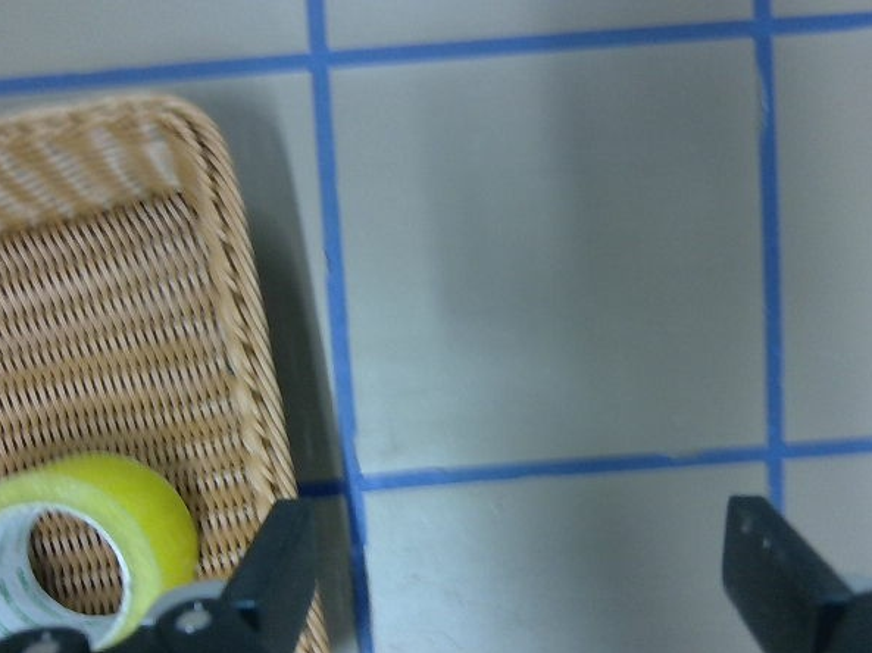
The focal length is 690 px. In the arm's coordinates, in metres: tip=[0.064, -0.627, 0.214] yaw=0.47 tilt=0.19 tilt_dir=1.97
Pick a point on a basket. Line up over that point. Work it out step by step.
Basket: at (127, 341)
Going straight down, the gripper lands at: (493, 412)
Gap right in the image ≈ -0.196 m
Gap up in the image ≈ 0.043 m
Image right, in the arm's axes = (cos(yaw), sin(yaw)) = (cos(0.47), sin(0.47)) = (0.892, 0.453)
Image up, in the arm's axes = (-sin(yaw), cos(yaw)) = (-0.453, 0.892)
Move = gap right * image right + gap up * image up = -0.196 * (0.892, 0.453) + 0.043 * (-0.453, 0.892) = (-0.194, -0.050) m
Goal = tip + move = (0.064, -0.627) + (-0.194, -0.050) = (-0.130, -0.677) m
Length of the move = sqrt((-0.194)^2 + (-0.050)^2) = 0.200 m
Already lined up (within 0.02 m)? 0.200 >= 0.02, so no
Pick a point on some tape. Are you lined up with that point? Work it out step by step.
Tape: at (108, 491)
Going straight down, the gripper lands at: (493, 412)
Gap right in the image ≈ -0.189 m
Gap up in the image ≈ -0.030 m
Image right, in the arm's axes = (cos(yaw), sin(yaw)) = (cos(0.47), sin(0.47)) = (0.892, 0.453)
Image up, in the arm's axes = (-sin(yaw), cos(yaw)) = (-0.453, 0.892)
Move = gap right * image right + gap up * image up = -0.189 * (0.892, 0.453) + (-0.030) * (-0.453, 0.892) = (-0.155, -0.112) m
Goal = tip + move = (0.064, -0.627) + (-0.155, -0.112) = (-0.091, -0.739) m
Length of the move = sqrt((-0.155)^2 + (-0.112)^2) = 0.191 m
Lined up (within 0.02 m)? 0.191 >= 0.02, so no
